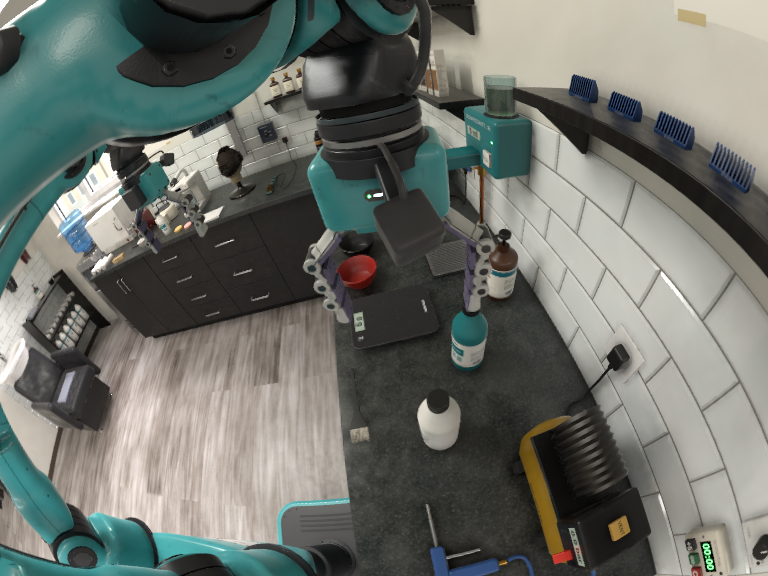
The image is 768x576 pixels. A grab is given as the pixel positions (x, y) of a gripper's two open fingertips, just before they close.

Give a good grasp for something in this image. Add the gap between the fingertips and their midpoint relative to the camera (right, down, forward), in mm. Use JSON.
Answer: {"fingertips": [[416, 422], [463, 413]], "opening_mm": 73, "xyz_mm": [84, 196, 412]}

